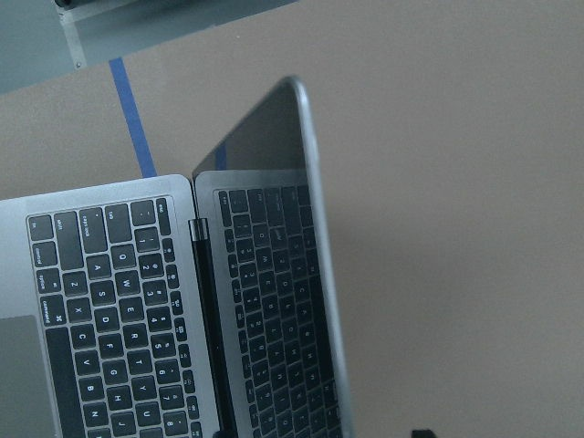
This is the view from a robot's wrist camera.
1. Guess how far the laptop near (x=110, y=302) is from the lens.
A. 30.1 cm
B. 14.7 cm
A
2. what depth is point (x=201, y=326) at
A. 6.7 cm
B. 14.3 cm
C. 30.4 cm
C
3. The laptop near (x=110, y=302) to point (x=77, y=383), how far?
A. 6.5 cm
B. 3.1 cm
A
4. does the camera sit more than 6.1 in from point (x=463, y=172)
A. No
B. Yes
B
